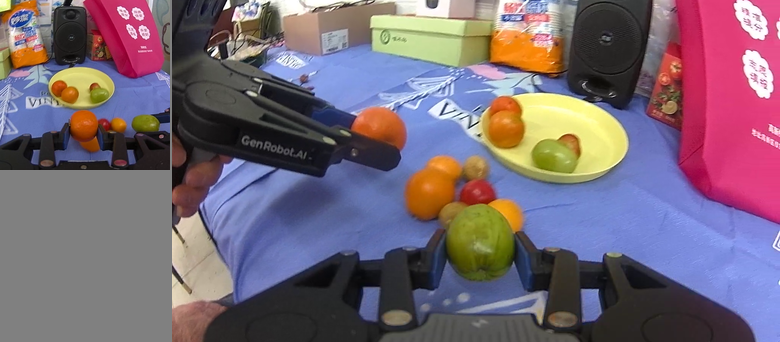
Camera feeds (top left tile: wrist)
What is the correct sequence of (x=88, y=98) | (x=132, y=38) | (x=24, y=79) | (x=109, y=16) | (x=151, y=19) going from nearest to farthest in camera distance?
(x=88, y=98) < (x=24, y=79) < (x=109, y=16) < (x=132, y=38) < (x=151, y=19)

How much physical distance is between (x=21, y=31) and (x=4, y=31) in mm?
114

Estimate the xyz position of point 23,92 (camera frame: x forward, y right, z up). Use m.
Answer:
(0.326, -0.172, -0.018)

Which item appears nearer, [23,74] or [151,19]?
[23,74]

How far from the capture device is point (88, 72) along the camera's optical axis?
0.434 metres

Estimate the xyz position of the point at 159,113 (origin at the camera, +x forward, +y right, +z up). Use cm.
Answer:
(19.2, 13.2, -4.8)

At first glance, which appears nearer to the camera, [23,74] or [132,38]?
[23,74]

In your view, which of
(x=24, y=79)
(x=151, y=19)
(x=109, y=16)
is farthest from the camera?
(x=151, y=19)

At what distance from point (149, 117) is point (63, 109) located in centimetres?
19.1

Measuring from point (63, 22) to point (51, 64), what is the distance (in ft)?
0.575

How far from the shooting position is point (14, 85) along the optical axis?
0.357 m

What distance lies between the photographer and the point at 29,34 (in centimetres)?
42.6

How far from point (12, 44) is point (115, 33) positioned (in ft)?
1.270

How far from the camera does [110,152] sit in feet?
0.659

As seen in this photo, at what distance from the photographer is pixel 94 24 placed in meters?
0.549

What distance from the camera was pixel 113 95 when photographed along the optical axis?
351mm

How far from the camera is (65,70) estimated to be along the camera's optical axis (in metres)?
0.417

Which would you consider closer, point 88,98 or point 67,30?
point 88,98

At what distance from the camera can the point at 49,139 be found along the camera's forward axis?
0.087m

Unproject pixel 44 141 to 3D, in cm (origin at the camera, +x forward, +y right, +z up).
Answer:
(8.3, -3.0, -4.1)

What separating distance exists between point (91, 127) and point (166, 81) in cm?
48.5

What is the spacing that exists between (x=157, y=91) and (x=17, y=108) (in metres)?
0.437

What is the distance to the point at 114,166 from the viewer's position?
0.181 feet
